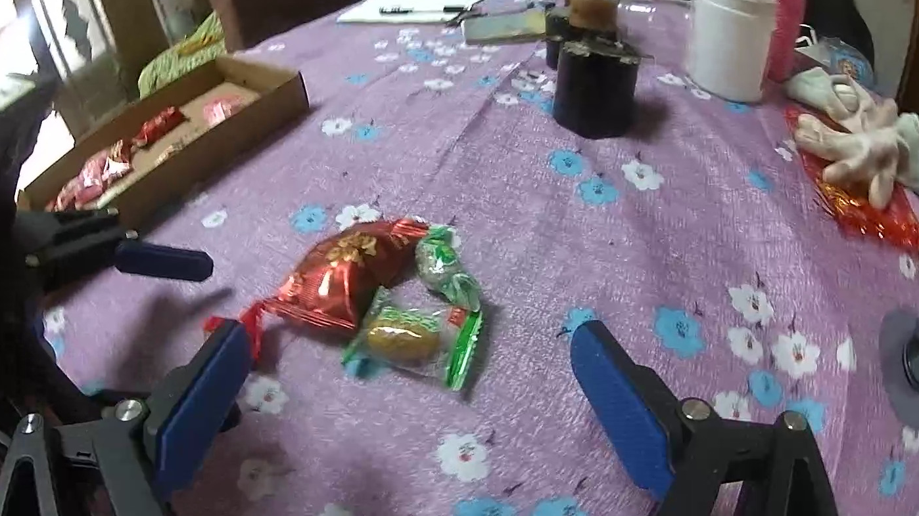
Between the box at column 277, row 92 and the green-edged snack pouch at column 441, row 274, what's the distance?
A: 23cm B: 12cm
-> A
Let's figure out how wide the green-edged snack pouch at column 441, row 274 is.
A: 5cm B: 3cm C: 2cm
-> C
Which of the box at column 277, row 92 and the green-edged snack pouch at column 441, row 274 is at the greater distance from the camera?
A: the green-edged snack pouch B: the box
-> B
